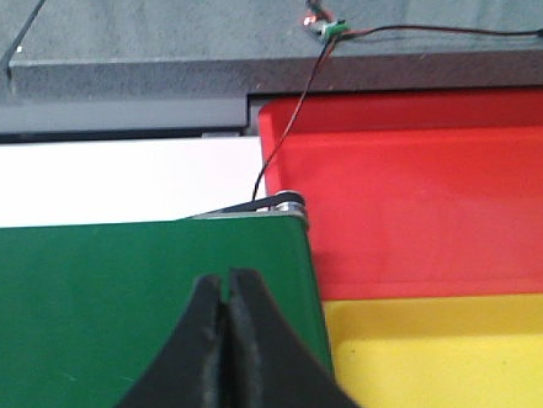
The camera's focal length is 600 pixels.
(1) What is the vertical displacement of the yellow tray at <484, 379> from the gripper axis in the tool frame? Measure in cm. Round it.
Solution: 20 centimetres down
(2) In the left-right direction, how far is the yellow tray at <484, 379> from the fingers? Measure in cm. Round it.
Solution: 16 centimetres to the right
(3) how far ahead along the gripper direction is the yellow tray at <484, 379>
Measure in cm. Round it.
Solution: around 22 centimetres
